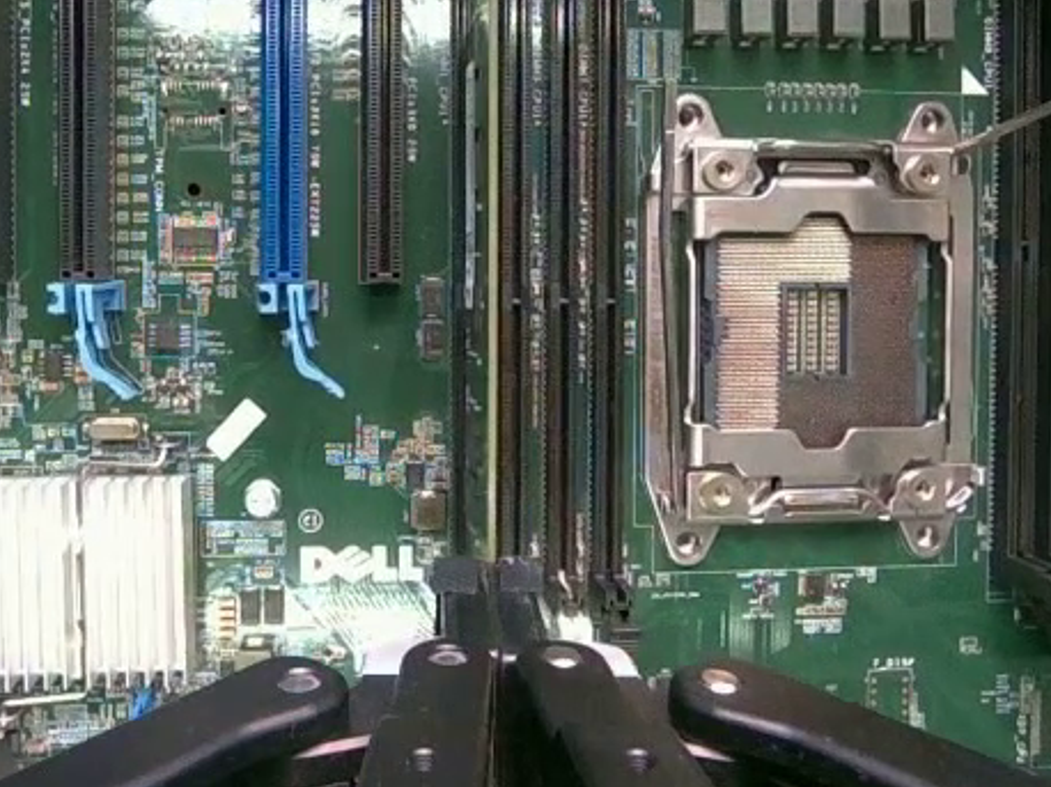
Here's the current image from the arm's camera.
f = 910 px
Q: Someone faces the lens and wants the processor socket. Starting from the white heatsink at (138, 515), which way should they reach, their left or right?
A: left
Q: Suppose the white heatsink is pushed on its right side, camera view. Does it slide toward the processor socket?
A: no
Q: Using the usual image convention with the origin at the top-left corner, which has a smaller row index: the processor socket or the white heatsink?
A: the processor socket
